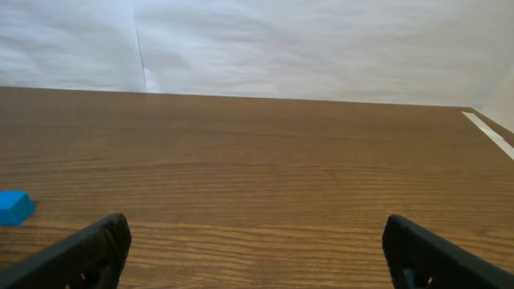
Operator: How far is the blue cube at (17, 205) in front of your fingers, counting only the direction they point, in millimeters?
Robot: 146 millimeters.
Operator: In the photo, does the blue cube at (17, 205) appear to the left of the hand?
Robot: Yes.
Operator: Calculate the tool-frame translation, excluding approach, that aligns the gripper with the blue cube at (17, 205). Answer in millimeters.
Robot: Left: 267 millimeters and down: 120 millimeters.
